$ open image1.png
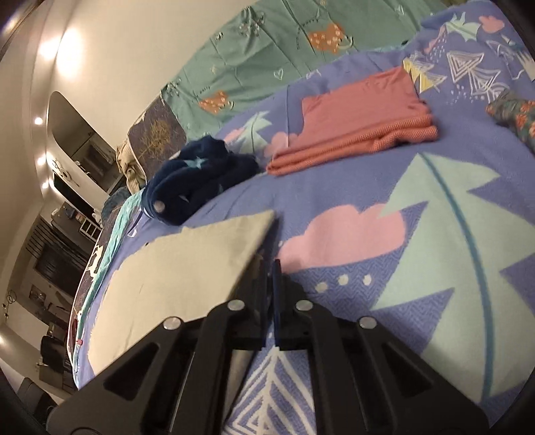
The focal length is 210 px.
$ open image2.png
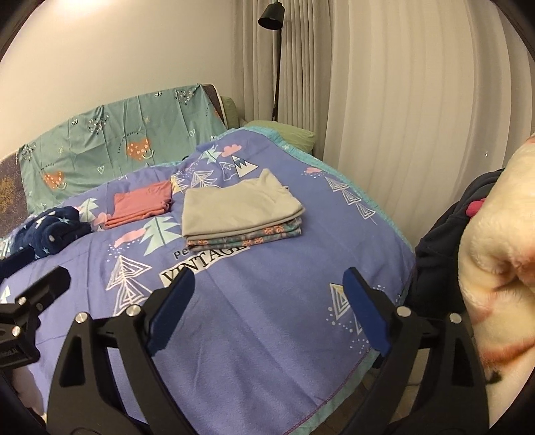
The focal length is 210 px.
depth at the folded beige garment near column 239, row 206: 39.7 cm
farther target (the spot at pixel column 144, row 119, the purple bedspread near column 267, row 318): The spot at pixel column 144, row 119
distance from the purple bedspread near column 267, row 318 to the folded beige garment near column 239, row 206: 21.8 cm
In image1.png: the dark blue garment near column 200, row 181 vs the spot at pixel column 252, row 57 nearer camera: The dark blue garment near column 200, row 181
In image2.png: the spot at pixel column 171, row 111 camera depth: 104.2 cm
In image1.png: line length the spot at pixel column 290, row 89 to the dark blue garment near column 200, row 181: 34.7 cm
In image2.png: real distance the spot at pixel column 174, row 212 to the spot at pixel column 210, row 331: 33.7 cm
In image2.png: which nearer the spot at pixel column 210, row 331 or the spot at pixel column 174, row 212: The spot at pixel column 210, row 331
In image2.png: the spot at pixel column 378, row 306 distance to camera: 7.4 cm
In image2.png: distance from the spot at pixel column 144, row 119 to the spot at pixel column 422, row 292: 142.4 cm
